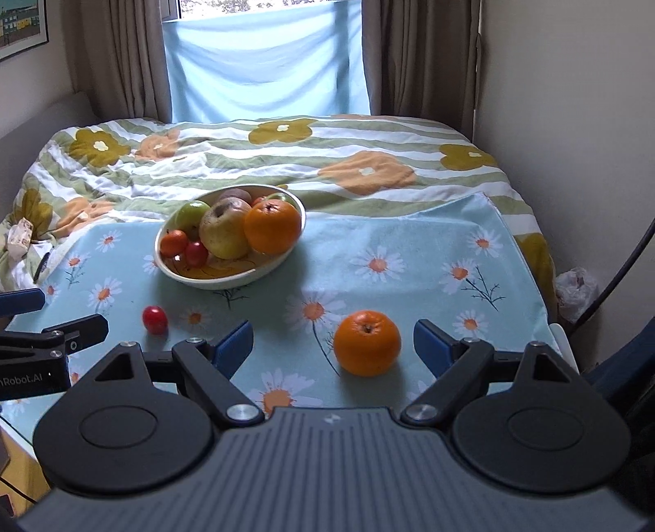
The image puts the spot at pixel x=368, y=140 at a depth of 1.057 metres.
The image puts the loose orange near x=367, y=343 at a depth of 0.232 metres.
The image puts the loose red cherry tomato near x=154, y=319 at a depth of 0.272 metres.
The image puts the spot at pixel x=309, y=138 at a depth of 1.075 metres.
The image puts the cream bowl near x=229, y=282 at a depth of 0.302 metres.
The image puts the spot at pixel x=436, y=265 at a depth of 0.348 metres.
